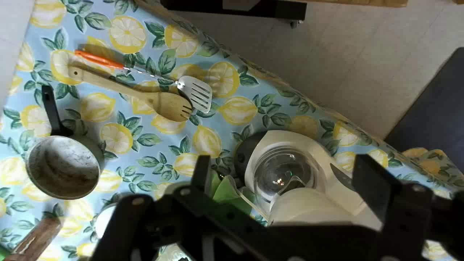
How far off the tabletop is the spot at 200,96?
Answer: 1.7 centimeters
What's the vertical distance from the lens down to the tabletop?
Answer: 60.6 centimeters
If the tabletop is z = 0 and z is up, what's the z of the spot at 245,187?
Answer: 3.6 centimeters
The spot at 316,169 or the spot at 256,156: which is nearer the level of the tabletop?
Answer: The spot at 256,156
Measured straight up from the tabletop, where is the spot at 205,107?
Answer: 1.7 centimeters
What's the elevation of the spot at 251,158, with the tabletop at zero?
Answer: 4.6 centimeters
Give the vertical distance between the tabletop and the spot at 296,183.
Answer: 18.5 centimeters
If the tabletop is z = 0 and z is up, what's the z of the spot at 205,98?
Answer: 1.9 centimeters
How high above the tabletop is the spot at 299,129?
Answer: 0.0 centimeters
